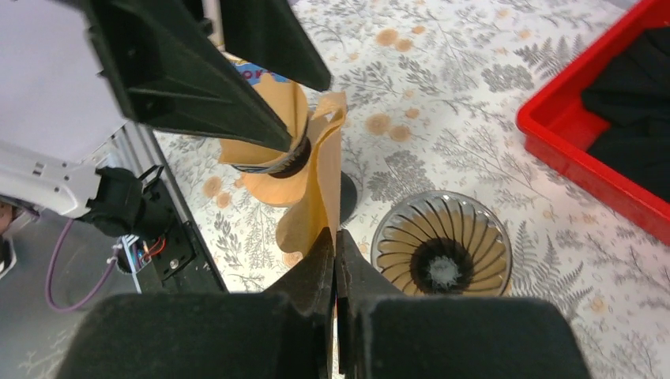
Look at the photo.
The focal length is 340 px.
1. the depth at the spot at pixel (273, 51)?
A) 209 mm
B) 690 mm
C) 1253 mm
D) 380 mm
A
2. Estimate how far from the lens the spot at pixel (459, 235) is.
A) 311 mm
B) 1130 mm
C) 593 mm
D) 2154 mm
A
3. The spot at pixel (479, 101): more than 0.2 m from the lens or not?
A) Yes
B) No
A
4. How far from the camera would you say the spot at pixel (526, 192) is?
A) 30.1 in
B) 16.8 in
B
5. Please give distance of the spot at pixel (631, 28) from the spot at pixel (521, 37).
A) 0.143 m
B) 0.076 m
A
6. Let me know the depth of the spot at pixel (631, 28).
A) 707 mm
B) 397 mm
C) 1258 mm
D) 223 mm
B
